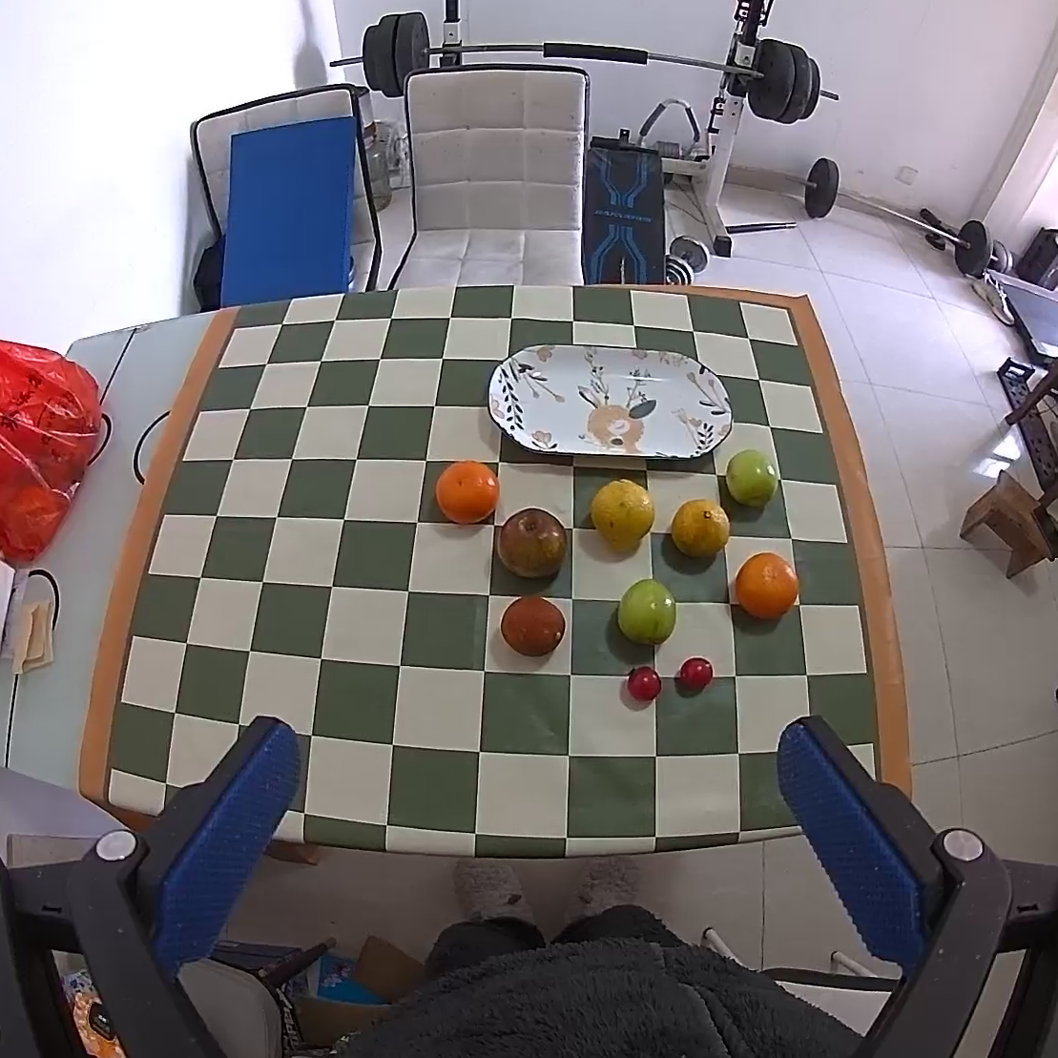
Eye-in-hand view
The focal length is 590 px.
how long is the oval plate actually, not in the image
Use cm.
Answer: 27.4
Any idea how wide the small orange fruit at (465, 489) is in cm?
Answer: 6.2
Depth of the oval plate from the viewer in cm?
Answer: 64.4
